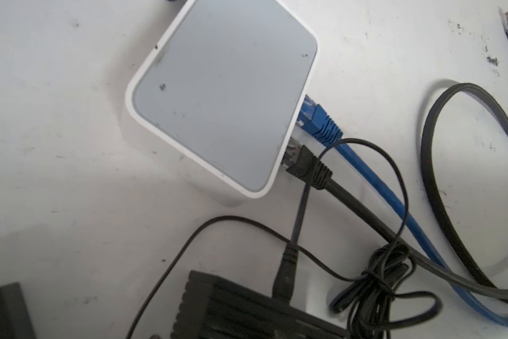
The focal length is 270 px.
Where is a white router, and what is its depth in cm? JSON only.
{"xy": [215, 91], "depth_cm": 11.6}
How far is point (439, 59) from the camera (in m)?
0.251
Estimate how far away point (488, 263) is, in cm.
21.7
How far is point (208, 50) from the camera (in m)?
0.118
